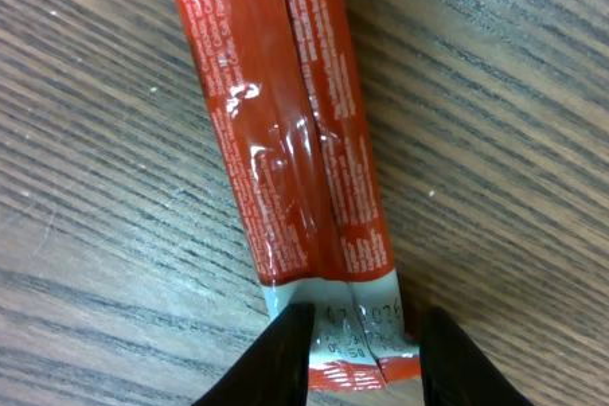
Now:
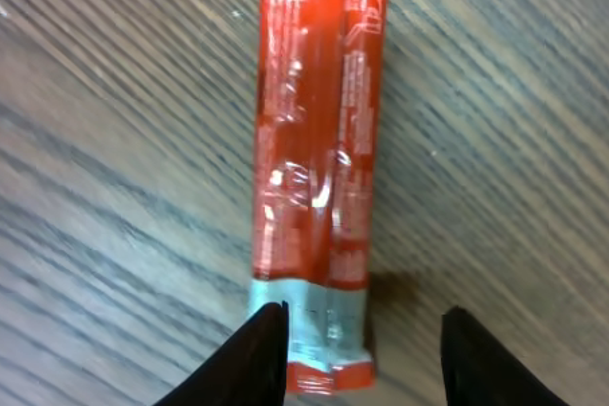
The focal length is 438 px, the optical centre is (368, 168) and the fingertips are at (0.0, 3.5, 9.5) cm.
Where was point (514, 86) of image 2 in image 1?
[515, 92]
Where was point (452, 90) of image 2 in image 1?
[438, 115]
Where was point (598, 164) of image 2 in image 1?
out of view
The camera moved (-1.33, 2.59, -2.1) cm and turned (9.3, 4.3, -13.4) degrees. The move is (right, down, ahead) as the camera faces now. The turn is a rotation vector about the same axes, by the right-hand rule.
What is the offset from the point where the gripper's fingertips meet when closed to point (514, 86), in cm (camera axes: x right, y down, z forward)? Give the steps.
Match in image 1: (515, 92)
Lens distortion: small
With the camera's turn undone = (515, 92) rotated by (-9.3, -4.3, 13.4) degrees = (483, 195)
Parallax in y = 195 − 86 = 109 px
Pixels from centre = 195 − 168 = 27 px
Depth = (focal length × move down − pixels from centre × move ahead) ÷ parallax = (438 × 2.59 − 27 × (-2.1)) ÷ 109 = (1134.42 − (-56.7)) ÷ 109 = 1191.12 ÷ 109 = 10.9 cm
Right of the camera = (x − centre x) × depth ÷ focal length = (514 − 368) × 10.9 ÷ 438 = 3.6 cm
Down from the camera = (y − centre y) × depth ÷ focal length = (86 − 168) × 10.9 ÷ 438 = -2.0 cm
From the fingertips = (right, down, depth) − fingertips = (3.6, -2.0, 10.9) − (0.0, 3.5, 9.5) = (3.6, -5.5, 1.4) cm
Between the fingers? no
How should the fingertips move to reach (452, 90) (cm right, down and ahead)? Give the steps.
Match in image 1: (438, 115)
Lens distortion: small
With the camera's turn undone = (438, 115) rotated by (-9.3, -4.3, 13.4) degrees = (407, 200)
Parallax in y = 200 − 90 = 110 px
Pixels from centre = 200 − 168 = 32 px
Depth = (focal length × move down − pixels from centre × move ahead) ÷ parallax = (438 × 2.59 − 32 × (-2.1)) ÷ 110 = (1134.42 − (-67.2)) ÷ 110 = 1201.62 ÷ 110 = 10.9 cm
Right of the camera = (x − centre x) × depth ÷ focal length = (452 − 368) × 10.9 ÷ 438 = 2.1 cm
Down from the camera = (y − centre y) × depth ÷ focal length = (90 − 168) × 10.9 ÷ 438 = -1.9 cm
From the fingertips = (right, down, depth) − fingertips = (2.1, -1.9, 10.9) − (0.0, 3.5, 9.5) = (2.1, -5.4, 1.4) cm
Between the fingers? no
